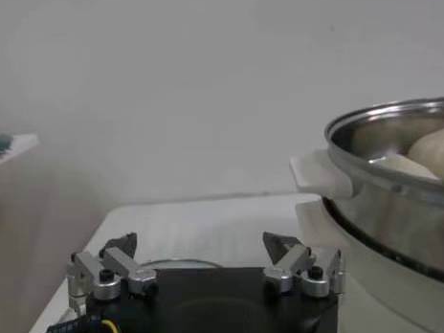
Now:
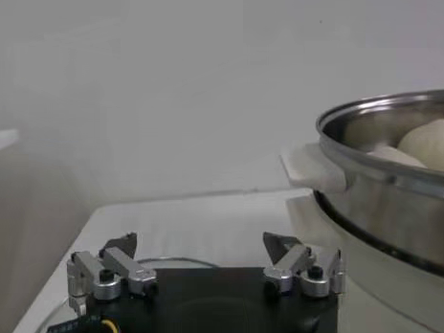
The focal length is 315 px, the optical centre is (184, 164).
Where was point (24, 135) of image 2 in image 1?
[42, 138]
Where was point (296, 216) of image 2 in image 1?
[304, 220]
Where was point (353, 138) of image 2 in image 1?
[362, 144]
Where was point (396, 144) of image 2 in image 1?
[406, 151]
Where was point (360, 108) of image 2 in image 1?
[369, 115]
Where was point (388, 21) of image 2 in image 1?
[401, 26]
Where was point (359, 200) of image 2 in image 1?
[365, 207]
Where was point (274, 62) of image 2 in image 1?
[285, 68]
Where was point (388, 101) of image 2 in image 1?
[398, 108]
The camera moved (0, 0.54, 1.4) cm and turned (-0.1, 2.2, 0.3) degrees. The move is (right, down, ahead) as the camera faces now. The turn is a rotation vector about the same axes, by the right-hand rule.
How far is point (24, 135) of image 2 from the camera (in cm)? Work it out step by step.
Match in image 1: (42, 138)
Lens distortion: small
Without the rotation = (42, 138) rotated by (0.1, -2.2, -0.3) degrees = (27, 138)
Parallax in x = 27 - 24 = 3 px, too small to triangulate
Estimated depth ≈ 67.8 cm
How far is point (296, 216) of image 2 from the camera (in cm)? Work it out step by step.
Match in image 1: (304, 220)
Lens distortion: small
Without the rotation = (304, 220) rotated by (0.1, -2.2, -0.3) degrees = (291, 218)
Parallax in x = 291 - 296 = -5 px, too small to triangulate
Estimated depth ≈ 33.0 cm
